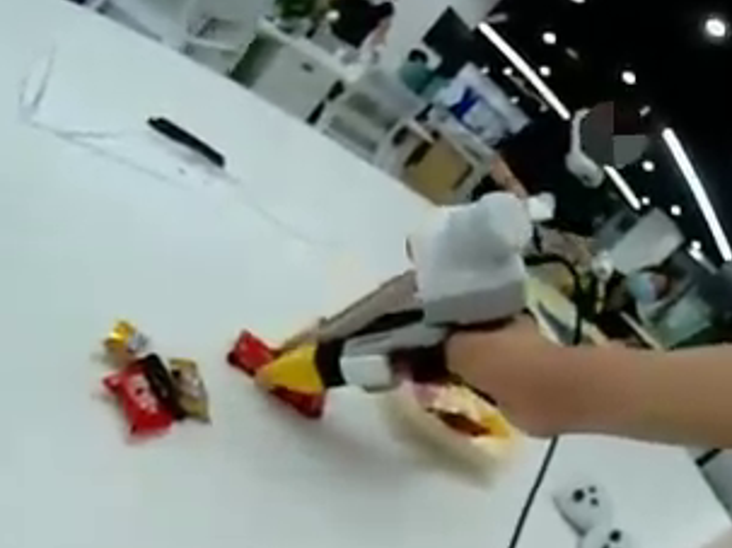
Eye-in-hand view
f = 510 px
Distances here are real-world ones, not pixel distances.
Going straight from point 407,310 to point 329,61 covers 295 centimetres.
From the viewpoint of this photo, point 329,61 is 296 centimetres away.
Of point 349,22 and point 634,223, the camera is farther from point 634,223.
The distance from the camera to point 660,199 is 482 centimetres.
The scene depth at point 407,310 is 34 centimetres.
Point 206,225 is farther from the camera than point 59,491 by 30 centimetres.
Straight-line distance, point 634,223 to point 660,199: 41 centimetres.
